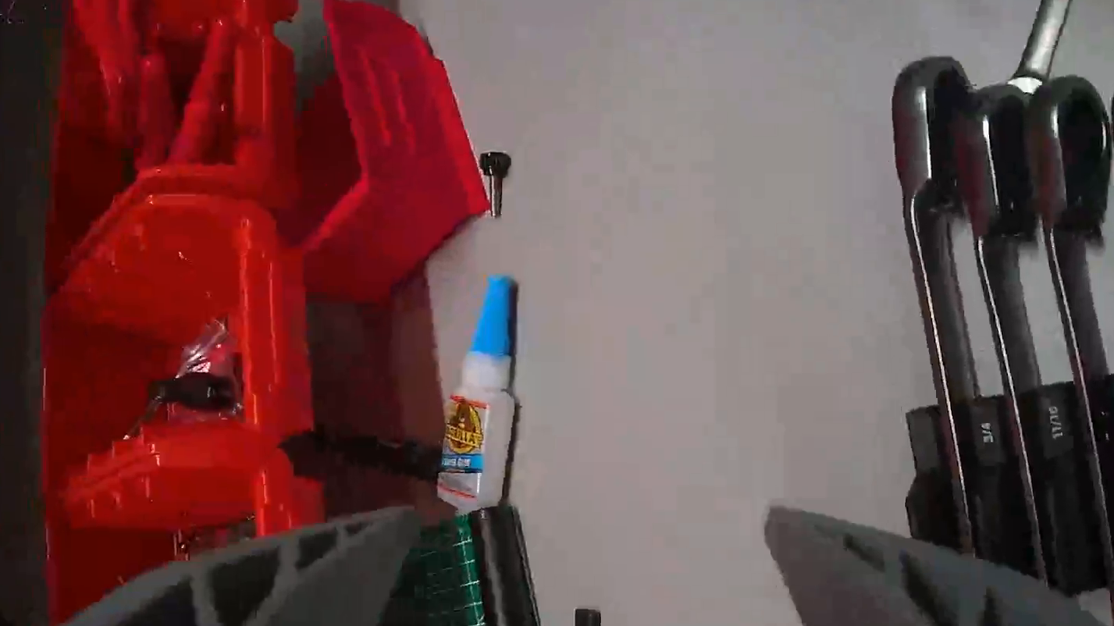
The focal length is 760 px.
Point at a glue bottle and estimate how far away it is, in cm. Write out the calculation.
Pixel: (482, 410)
Edge pixels: (469, 510), (497, 276)
Span in pixels = sqrt((497 - 469)^2 + (510 - 276)^2) = 236 px
True span: about 10.9 cm
Distance = focal length * true span / span in pixels = 760 * 10.9 / 236 = 35.1 cm
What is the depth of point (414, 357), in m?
0.414
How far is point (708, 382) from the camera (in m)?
0.291
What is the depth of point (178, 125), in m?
0.314
